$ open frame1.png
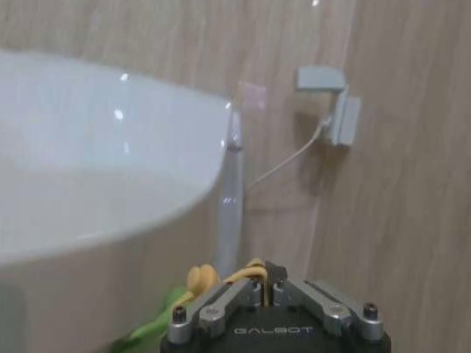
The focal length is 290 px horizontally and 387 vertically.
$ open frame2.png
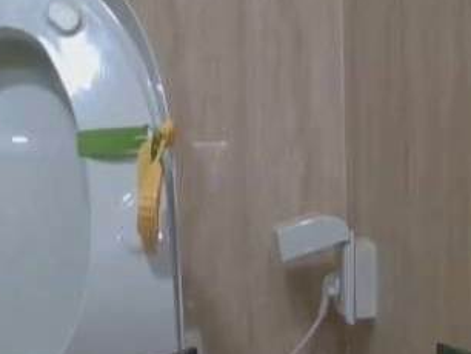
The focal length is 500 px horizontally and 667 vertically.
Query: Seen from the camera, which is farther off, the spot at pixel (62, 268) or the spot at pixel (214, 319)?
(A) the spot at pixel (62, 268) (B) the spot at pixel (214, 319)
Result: (B)
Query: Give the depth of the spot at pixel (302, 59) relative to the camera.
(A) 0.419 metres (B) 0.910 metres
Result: (B)
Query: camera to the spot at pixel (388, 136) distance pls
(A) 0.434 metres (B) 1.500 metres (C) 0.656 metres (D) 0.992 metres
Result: (C)
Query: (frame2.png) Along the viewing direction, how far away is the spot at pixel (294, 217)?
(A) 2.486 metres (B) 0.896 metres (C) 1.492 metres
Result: (B)
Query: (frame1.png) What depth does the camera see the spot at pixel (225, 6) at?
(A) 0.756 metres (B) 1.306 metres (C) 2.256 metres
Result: (A)
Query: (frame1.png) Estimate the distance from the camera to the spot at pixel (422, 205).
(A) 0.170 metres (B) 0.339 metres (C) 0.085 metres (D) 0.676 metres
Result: (B)
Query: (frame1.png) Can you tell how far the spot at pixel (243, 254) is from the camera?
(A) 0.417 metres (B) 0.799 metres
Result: (B)
